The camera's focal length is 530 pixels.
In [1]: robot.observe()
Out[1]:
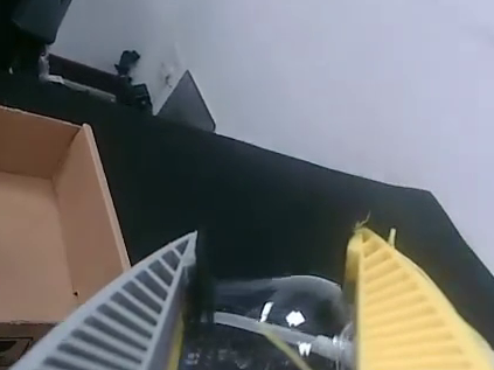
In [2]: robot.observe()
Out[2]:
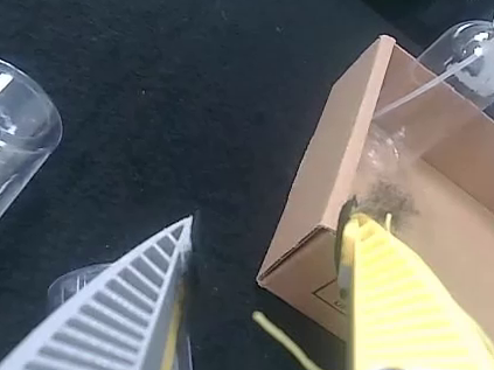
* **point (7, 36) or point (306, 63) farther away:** Point (306, 63).
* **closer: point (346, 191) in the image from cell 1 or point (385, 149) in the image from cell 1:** Point (346, 191) in the image from cell 1.
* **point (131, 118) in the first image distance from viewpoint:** 47 cm.
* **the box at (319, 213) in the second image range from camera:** 18 cm.
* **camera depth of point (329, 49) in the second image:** 33 cm.
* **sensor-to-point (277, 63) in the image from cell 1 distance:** 104 cm.
